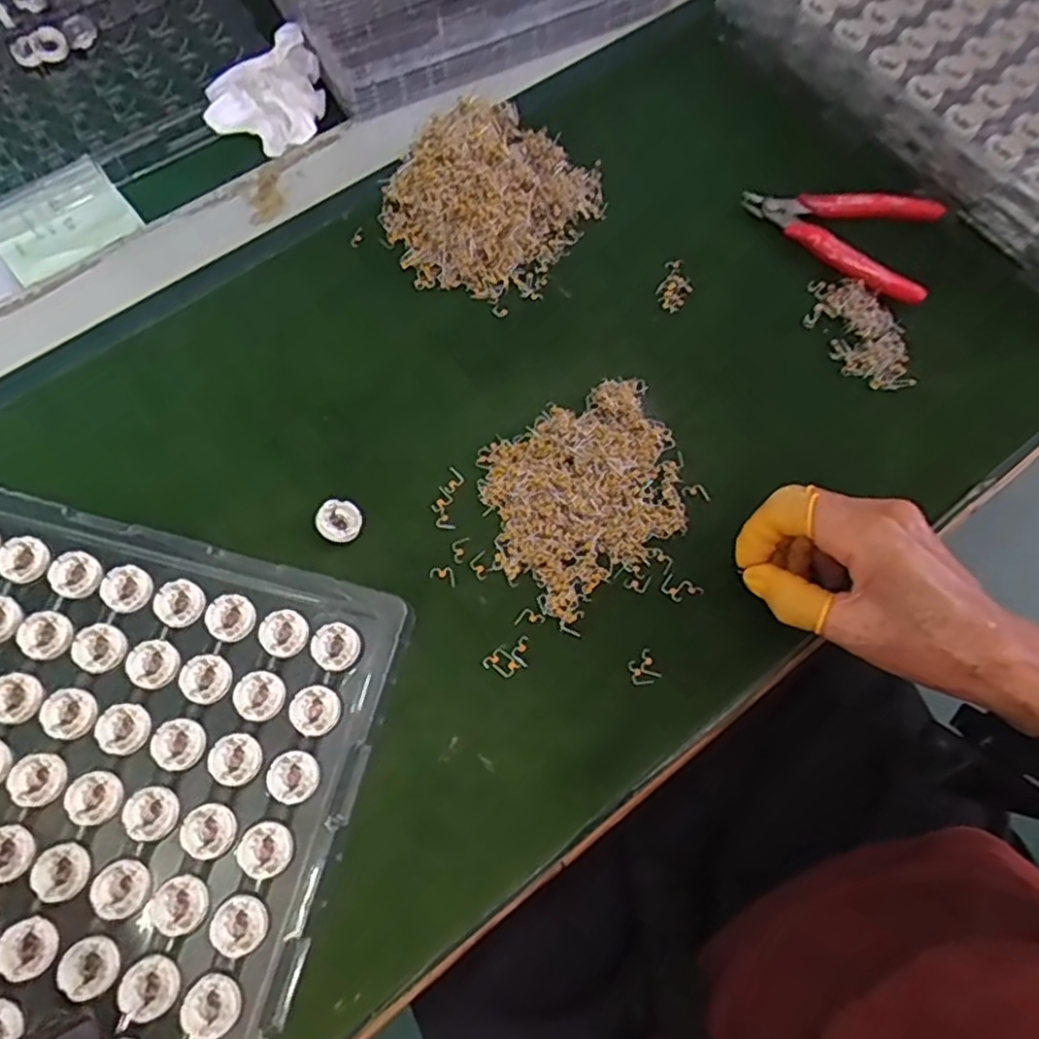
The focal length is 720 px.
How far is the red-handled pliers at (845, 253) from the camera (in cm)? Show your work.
Edge pixels: (743, 192), (926, 297)
Real span parallel to the image plane ~ 13.4 cm
Span in the image = sqrt((926 - 743)**2 + (297 - 192)**2) = 211 px
Depth = focal length * real span / span in the image = 720 * 13.4 / 211 = 45.7 cm
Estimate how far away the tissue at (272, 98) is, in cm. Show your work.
Edge pixels: (217, 134), (315, 55)
Real span parallel to the image plane ~ 8.3 cm
Span in the image = sqrt((315 - 217)**2 + (134 - 55)**2) = 126 px
Depth = focal length * real span / span in the image = 720 * 8.3 / 126 = 47.4 cm
